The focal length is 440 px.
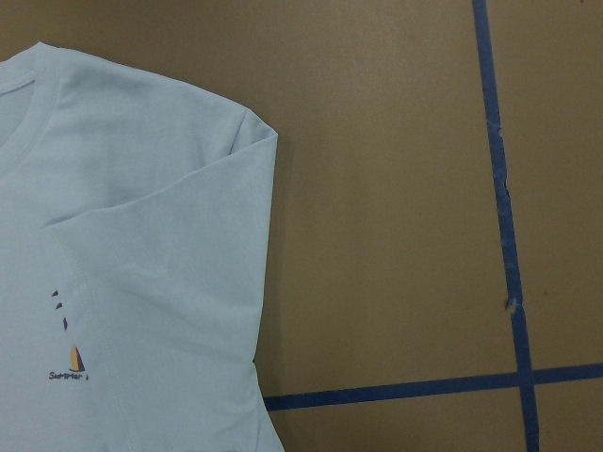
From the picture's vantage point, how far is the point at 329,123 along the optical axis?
12.39 inches

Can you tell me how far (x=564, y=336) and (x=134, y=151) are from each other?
13.00 inches

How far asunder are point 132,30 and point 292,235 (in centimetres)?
19.4

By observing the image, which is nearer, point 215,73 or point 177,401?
point 177,401

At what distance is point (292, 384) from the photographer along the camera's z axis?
302 mm

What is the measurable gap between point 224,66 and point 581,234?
0.28 meters

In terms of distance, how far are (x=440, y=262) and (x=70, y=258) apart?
0.26m

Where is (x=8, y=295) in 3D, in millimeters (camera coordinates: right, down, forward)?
(-209, 50, 309)

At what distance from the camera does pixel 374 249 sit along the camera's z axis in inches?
12.10

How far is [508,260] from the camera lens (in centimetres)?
30.4

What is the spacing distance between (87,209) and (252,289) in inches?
5.24

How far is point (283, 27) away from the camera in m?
0.32

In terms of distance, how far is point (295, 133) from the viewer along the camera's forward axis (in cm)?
31.5

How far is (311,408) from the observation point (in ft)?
0.99

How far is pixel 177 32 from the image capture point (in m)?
0.32

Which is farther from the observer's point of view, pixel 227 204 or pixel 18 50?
pixel 18 50

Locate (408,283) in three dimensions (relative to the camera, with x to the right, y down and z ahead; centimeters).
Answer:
(7.4, 4.2, 30.5)

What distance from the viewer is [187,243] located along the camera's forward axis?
0.31m

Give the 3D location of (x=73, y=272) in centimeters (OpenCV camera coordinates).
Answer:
(-16.2, 3.4, 30.6)

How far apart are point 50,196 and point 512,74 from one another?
1.130 feet
